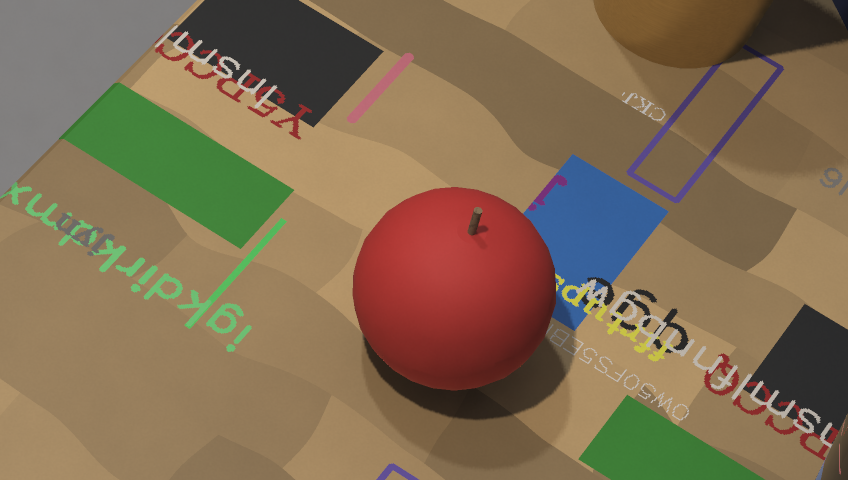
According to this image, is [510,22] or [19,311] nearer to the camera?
[19,311]

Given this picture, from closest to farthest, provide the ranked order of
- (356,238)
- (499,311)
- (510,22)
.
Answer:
(499,311) < (356,238) < (510,22)

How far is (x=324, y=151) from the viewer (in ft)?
3.26

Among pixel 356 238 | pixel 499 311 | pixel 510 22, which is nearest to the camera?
pixel 499 311

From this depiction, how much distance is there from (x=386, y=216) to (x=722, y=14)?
151 mm

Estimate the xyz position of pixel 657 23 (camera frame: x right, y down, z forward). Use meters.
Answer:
(0.075, -0.070, 1.024)

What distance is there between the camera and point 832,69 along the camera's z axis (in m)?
1.05

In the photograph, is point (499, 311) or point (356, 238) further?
point (356, 238)

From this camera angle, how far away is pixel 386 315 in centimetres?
91.5

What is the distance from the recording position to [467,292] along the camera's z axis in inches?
35.70

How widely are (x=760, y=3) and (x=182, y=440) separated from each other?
0.24 m

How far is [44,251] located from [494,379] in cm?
14.1

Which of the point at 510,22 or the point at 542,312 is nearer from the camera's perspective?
the point at 542,312

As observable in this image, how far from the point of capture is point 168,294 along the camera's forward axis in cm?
95.1

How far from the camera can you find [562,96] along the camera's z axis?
1.03 meters

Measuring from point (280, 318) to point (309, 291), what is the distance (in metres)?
0.01

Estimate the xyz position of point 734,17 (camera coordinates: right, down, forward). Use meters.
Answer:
(0.100, -0.071, 1.019)

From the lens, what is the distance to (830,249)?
1.01 m

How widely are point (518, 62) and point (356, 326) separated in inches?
4.87

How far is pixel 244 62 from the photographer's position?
3.318 ft

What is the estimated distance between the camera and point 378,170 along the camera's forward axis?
0.99 meters

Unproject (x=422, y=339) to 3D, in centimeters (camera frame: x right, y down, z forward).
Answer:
(0.0, 2.9, 91.1)
